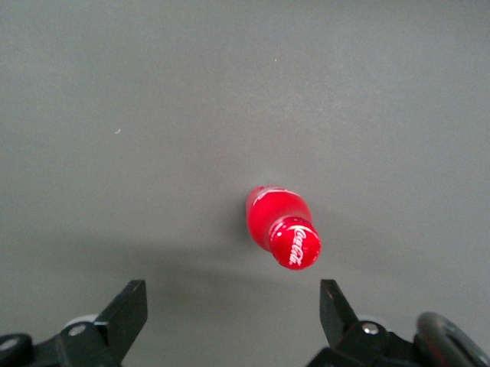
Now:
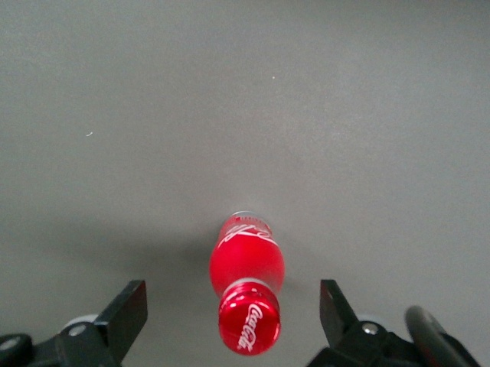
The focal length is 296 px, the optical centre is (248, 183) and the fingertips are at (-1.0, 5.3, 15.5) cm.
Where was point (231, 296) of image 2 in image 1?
[277, 228]
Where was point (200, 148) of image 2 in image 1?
[219, 131]
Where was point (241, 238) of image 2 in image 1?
[272, 194]
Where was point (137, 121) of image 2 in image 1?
[158, 115]
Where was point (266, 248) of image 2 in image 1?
[295, 197]
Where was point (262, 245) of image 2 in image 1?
[291, 195]
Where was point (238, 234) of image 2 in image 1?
[268, 192]
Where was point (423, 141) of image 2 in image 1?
[417, 100]
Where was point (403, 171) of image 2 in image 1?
[402, 130]
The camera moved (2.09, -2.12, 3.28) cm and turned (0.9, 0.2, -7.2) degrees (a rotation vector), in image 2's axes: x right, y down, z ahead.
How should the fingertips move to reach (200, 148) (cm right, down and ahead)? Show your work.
Match in image 1: (219, 131)
Lens distortion: small
Without the rotation = (219, 131) rotated by (-0.9, -0.2, 7.2) degrees = (224, 132)
Parallax in x = 224 - 200 = 24 px
Pixels from centre = 224 - 248 = -24 px
Depth = (focal length * move right - pixels from centre * move ahead) / parallax = (296 * 2.09 - (-24) * 3.28) / 24 = (618.64 - (-78.72)) / 24 = 697.36 / 24 = 29.1 cm
Right of the camera = (x - centre x) * depth / focal length = (200 - 248) * 29.1 / 296 = -4.7 cm
Down from the camera = (y - centre y) * depth / focal length = (148 - 183) * 29.1 / 296 = -3.4 cm
Offset = (right, down, depth) - fingertips = (-4.7, -3.4, 29.1) - (-1.0, 5.3, 15.5) = (-3.7, -8.7, 13.6) cm
Between the fingers? no
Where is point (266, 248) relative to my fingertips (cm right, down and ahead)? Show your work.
Match in image 1: (295, 197)
Lens distortion: small
Without the rotation = (295, 197) rotated by (-0.9, -0.2, 7.2) degrees = (292, 207)
Parallax in y = 207 - 248 = -41 px
Pixels from centre = 207 - 183 = 24 px
Depth = (focal length * move down - pixels from centre * move ahead) / parallax = (296 * (-2.12) - 24 * 3.28) / (-41) = (-627.52 - 78.72) / (-41) = -706.24 / (-41) = 17.2 cm
Right of the camera = (x - centre x) * depth / focal length = (266 - 248) * 17.2 / 296 = 1.0 cm
Down from the camera = (y - centre y) * depth / focal length = (248 - 183) * 17.2 / 296 = 3.8 cm
Offset = (right, down, depth) - fingertips = (1.0, 3.8, 17.2) - (-1.0, 5.3, 15.5) = (2.0, -1.5, 1.7) cm
Between the fingers? no
